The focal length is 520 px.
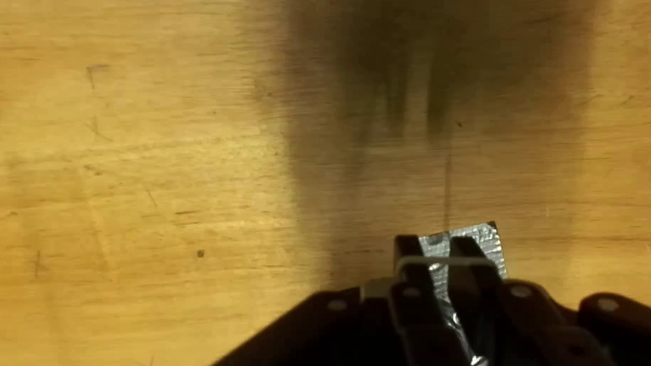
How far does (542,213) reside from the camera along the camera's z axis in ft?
0.85

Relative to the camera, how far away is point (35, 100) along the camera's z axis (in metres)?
0.26

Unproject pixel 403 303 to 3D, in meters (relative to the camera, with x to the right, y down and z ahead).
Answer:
(0.018, 0.028, 0.121)

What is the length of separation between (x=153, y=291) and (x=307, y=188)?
10.7 cm

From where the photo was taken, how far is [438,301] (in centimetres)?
12.7

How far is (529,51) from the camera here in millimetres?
233

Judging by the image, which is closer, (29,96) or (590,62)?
(590,62)

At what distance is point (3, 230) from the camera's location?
0.28 metres

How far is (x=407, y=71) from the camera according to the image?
240 mm

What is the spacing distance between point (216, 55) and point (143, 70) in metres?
0.04

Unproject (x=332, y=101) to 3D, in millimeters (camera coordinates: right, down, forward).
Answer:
(3, -38, 247)

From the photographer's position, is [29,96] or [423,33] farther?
[29,96]

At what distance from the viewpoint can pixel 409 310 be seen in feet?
0.39

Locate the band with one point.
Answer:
[448,261]

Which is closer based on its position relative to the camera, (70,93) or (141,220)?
(70,93)

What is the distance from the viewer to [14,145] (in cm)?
26.5

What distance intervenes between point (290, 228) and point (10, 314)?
6.70 inches

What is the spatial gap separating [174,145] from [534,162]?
0.576 ft
